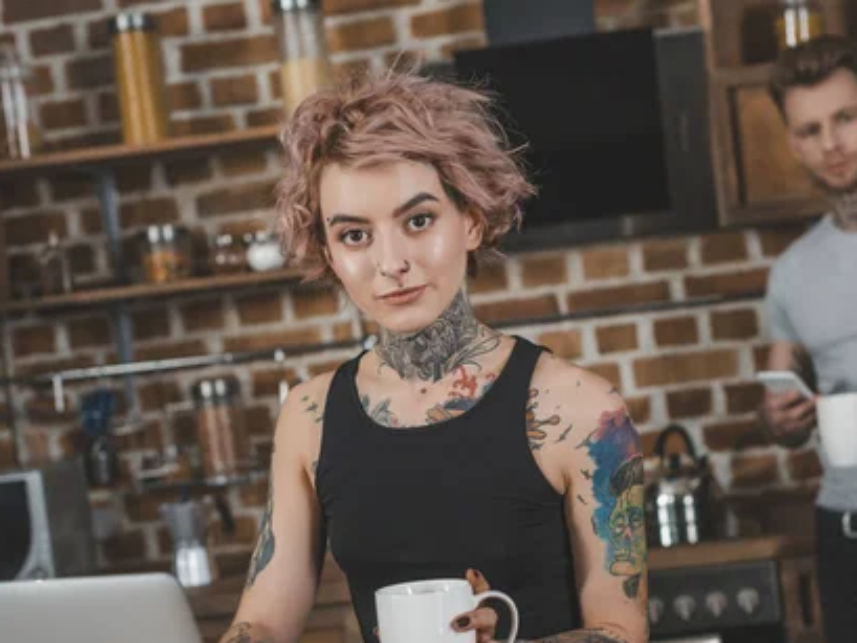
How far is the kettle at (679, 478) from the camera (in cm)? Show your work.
Edges: (677, 423), (683, 544)
Physical size ≈ 24.2 cm
Size in pixels = √((683 − 677)² + (544 − 423)²) = 121 px
Focal length ≈ 1530 px
Depth = focal length × physical size ÷ size in pixels = 1530 × 24.2 ÷ 121 = 306.0 cm
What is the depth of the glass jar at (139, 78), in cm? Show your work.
Edges: (131, 10), (147, 145)
Physical size ≈ 29.8 cm
Size in pixels = √((147 − 131)² + (145 − 10)²) = 136 px
Depth = focal length × physical size ÷ size in pixels = 1530 × 29.8 ÷ 136 = 335.2 cm
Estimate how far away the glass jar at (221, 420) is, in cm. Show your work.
Edges: (214, 376), (228, 477)
Physical size ≈ 22.7 cm
Size in pixels = √((228 − 214)² + (477 − 376)²) = 102 px
Depth = focal length × physical size ÷ size in pixels = 1530 × 22.7 ÷ 102 = 340.5 cm
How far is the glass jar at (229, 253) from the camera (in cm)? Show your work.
Edges: (229, 232), (229, 274)
Physical size ≈ 9.2 cm
Size in pixels = 274 − 232 = 42 px
Depth = focal length × physical size ÷ size in pixels = 1530 × 9.2 ÷ 42 = 335.1 cm
